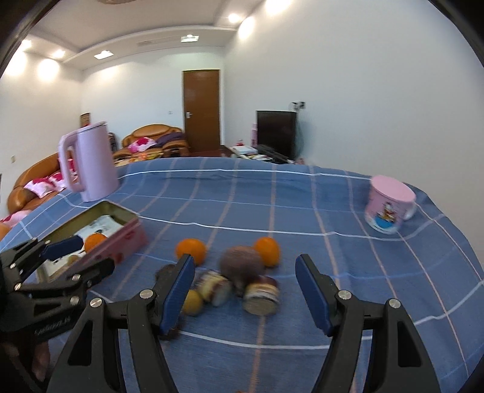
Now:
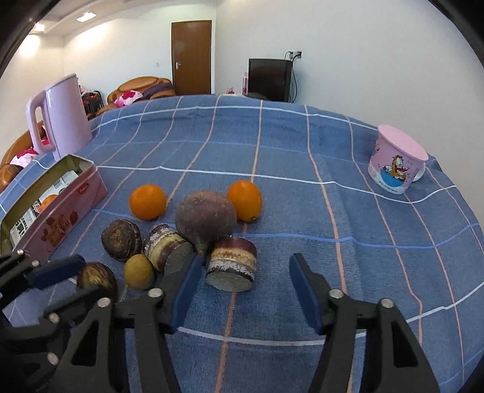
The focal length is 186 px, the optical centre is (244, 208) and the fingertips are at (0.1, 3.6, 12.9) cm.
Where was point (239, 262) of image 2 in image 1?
[268, 292]
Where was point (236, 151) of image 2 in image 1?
[255, 211]
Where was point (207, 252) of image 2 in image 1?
[244, 288]
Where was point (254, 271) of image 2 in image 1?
[278, 299]
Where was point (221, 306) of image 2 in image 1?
[254, 325]
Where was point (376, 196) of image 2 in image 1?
[371, 239]
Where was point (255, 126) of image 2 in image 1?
[269, 188]
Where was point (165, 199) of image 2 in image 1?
[204, 250]
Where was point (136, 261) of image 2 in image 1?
[190, 295]
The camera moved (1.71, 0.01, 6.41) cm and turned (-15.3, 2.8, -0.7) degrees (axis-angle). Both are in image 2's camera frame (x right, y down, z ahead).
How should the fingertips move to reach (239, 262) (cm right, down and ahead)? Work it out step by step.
Same point in image 1: (268, 292)
Lens distortion: too large to triangulate
Estimated depth ≈ 11.5 cm
Right of the camera = (x - centre x) * depth / focal length = (239 - 244) * 11.5 / 186 = -0.3 cm
Down from the camera = (y - centre y) * depth / focal length = (262 - 208) * 11.5 / 186 = 3.3 cm
From the fingertips = (right, down, depth) - fingertips = (-0.3, 3.3, 11.5) - (0.1, 3.6, 12.9) = (-0.4, -0.3, -1.4) cm
Between the fingers? yes
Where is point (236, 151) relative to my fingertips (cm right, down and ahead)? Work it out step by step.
Same point in image 1: (255, 211)
Lens distortion: too large to triangulate
Estimated depth ≈ 27.9 cm
Right of the camera ≈ -1.2 cm
Down from the camera ≈ -8.7 cm
From the fingertips = (right, down, depth) - fingertips = (-1.2, -8.7, 27.9) - (0.1, 3.6, 12.9) = (-1.3, -12.3, 15.0) cm
Between the fingers? no
